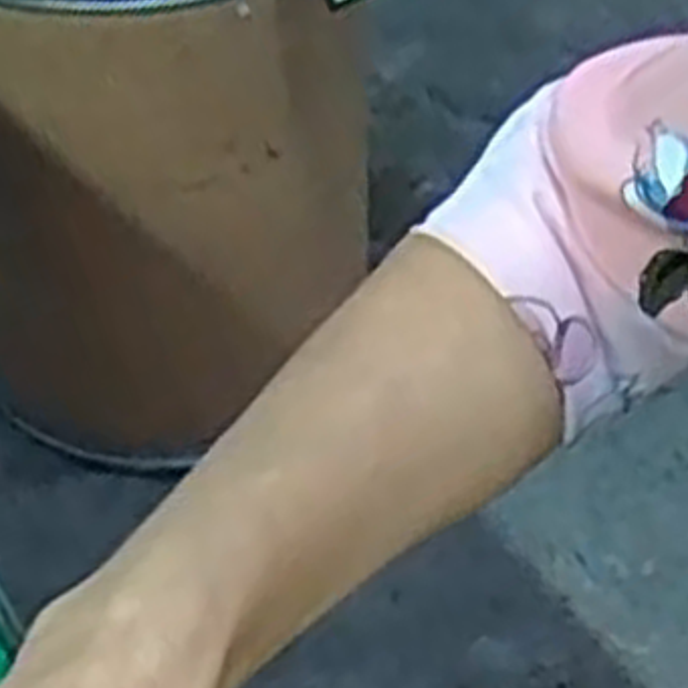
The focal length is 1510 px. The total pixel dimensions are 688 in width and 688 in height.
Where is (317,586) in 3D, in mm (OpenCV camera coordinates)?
(-6, 51, 316)

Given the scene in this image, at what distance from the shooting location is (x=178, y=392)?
4.477 feet

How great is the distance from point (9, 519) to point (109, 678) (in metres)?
1.14

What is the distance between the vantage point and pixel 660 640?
122.8 centimetres

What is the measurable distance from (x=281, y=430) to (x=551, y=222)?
0.09m

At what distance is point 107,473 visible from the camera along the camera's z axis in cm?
140.4

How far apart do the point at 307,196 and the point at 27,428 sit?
0.35 m

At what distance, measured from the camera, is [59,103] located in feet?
3.71

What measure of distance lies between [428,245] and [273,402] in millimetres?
61

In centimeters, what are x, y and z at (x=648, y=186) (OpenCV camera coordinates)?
(6.9, -3.5, 33.8)

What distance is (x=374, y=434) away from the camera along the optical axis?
1.069 ft

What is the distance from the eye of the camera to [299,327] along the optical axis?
1.38 meters

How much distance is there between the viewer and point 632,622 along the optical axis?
4.059 feet

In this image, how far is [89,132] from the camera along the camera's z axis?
45.54 inches

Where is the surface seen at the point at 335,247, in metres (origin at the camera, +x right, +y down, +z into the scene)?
(-0.006, -0.086, 1.363)

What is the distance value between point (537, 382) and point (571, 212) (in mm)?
41

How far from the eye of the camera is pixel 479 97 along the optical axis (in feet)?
6.24
